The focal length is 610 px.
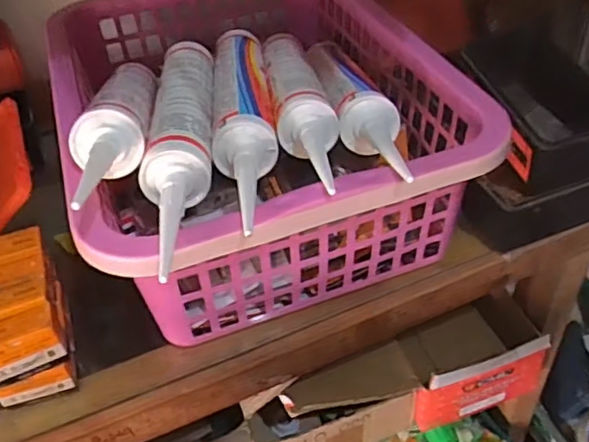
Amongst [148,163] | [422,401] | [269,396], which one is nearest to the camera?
[148,163]

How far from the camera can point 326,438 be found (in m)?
0.65

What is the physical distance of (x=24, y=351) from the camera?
0.41 m

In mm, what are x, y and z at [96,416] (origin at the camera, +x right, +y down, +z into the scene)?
(-142, 140, 444)

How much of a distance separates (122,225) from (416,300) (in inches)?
9.95

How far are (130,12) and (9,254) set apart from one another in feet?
1.06

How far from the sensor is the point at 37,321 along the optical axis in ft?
1.38

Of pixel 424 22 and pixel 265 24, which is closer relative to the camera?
pixel 424 22

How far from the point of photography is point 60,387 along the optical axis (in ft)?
1.46

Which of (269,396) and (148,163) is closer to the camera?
(148,163)

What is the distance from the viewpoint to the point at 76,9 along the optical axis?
2.047 ft

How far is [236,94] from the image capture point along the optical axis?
464 mm

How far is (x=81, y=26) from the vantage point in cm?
62.9

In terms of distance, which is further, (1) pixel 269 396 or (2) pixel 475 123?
(1) pixel 269 396

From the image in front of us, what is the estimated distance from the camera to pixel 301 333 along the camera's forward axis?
1.609 ft

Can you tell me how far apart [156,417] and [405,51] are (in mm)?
364

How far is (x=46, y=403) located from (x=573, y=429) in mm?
663

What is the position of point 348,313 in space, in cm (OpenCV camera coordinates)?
(4.5, 7.6, 50.3)

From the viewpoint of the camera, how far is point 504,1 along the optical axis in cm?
88.5

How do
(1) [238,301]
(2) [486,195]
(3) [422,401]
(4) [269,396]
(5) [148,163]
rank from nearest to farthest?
(5) [148,163] < (1) [238,301] < (2) [486,195] < (4) [269,396] < (3) [422,401]

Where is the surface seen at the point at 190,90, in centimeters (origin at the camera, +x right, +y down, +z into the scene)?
(-8.5, -10.6, 48.7)

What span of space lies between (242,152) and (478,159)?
0.16 meters

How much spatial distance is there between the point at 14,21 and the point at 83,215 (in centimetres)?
36.7
